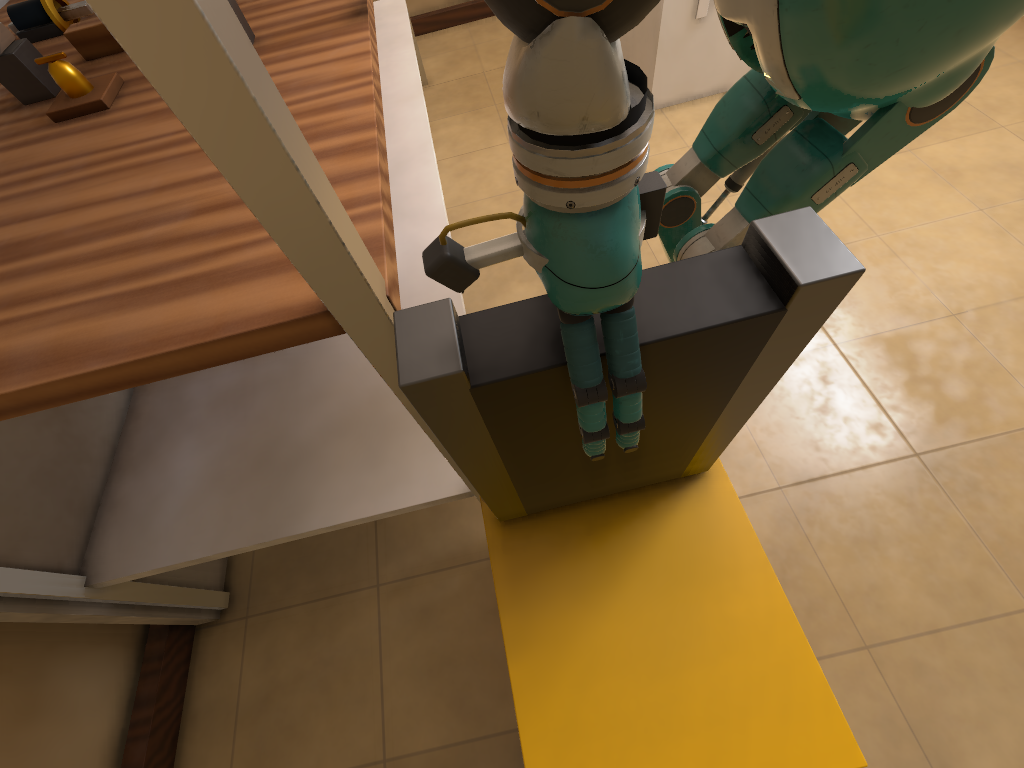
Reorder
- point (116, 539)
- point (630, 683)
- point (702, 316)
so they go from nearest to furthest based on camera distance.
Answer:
point (702, 316) < point (630, 683) < point (116, 539)

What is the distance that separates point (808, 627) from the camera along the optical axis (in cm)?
88.2

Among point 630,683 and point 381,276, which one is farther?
point 630,683

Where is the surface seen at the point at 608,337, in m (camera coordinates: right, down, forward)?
(0.053, -0.026, 0.239)

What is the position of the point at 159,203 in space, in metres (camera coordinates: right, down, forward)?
(-0.354, -0.182, 0.433)

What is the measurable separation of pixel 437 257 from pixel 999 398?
1.494m

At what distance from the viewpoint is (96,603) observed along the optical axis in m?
0.789

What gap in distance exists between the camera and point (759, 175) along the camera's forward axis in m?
0.748

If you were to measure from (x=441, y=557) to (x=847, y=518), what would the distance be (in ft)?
3.084

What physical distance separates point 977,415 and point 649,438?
3.869ft

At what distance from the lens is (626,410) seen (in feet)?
0.853

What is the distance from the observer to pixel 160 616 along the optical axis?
0.903 m

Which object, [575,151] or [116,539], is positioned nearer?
[575,151]

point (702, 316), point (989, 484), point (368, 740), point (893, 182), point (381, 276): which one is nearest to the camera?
point (702, 316)

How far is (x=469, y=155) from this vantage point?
6.126ft

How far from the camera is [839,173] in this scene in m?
0.678

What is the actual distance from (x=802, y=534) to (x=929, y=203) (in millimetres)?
1223

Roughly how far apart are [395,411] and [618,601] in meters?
0.535

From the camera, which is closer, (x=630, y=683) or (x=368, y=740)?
(x=630, y=683)

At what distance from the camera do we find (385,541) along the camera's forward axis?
1089 millimetres

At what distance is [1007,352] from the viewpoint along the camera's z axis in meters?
1.108

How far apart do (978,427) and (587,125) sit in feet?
4.630

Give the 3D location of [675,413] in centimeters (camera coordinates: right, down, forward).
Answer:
(14.1, 2.5, 37.0)
